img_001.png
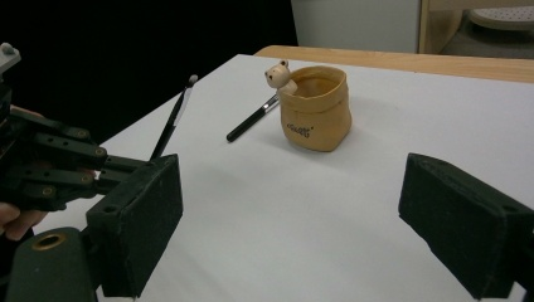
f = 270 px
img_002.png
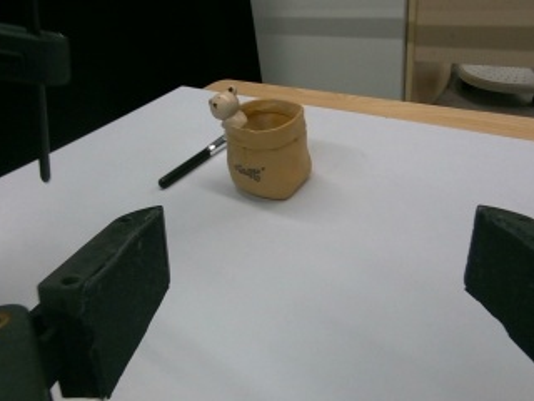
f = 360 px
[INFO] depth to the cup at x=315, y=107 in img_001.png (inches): 11.1
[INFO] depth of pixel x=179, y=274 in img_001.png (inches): 10.0
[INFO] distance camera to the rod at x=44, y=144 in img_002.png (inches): 9.0
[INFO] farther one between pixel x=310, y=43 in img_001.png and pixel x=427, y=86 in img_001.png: pixel x=310, y=43 in img_001.png
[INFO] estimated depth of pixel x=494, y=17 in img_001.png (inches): 56.8
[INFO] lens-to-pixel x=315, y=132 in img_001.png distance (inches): 12.0
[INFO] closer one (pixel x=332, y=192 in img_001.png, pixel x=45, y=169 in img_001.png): pixel x=45, y=169 in img_001.png
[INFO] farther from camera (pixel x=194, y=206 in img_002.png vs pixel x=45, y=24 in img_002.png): pixel x=45, y=24 in img_002.png
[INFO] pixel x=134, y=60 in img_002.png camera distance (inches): 50.9
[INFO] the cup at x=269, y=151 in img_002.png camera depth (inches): 12.7
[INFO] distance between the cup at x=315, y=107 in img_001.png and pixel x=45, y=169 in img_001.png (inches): 9.1
